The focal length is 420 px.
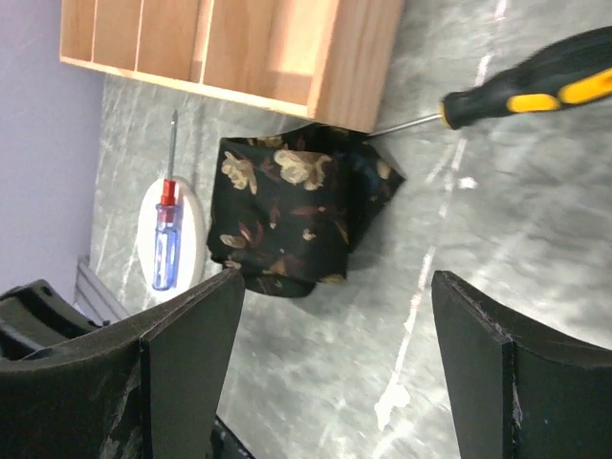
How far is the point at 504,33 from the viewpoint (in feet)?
0.597

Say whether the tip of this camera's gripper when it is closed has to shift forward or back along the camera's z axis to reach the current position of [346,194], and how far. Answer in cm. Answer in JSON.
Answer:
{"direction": "forward", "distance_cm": 7.8}

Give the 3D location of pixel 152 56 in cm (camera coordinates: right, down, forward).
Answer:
(-12.7, -14.4, 36.0)

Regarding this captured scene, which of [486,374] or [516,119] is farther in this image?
[516,119]

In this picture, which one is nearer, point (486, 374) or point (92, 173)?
point (486, 374)

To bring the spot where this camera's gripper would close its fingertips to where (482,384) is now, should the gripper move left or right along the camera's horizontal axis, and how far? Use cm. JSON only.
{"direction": "right", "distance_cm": 2.8}

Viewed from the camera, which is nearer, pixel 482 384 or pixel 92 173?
pixel 482 384

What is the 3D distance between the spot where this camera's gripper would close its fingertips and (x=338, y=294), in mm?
118

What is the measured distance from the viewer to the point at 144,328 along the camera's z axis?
9.4 centimetres

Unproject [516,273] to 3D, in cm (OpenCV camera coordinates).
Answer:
(9.7, 2.1, 18.1)

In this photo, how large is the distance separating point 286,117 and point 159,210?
159 mm

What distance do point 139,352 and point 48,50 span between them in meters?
0.562

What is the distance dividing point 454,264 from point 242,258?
117 mm

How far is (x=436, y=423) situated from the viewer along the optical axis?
0.704 ft

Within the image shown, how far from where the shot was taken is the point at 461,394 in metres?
0.106

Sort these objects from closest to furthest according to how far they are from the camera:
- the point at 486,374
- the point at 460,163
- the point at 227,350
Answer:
the point at 486,374
the point at 227,350
the point at 460,163

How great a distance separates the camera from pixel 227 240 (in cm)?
24.7

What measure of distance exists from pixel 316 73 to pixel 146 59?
0.215 m

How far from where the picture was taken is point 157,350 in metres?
0.089

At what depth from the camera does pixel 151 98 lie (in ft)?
1.493

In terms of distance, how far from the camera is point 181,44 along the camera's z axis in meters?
0.367

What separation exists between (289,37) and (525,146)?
0.596ft

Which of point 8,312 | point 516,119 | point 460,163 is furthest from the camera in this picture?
point 8,312

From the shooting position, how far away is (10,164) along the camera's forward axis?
536 mm

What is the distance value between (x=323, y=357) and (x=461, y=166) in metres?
0.154

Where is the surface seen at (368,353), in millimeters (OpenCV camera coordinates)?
(38, 75, 248)

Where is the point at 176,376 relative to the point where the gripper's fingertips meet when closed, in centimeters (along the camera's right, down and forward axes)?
(-4.1, 1.6, -5.1)
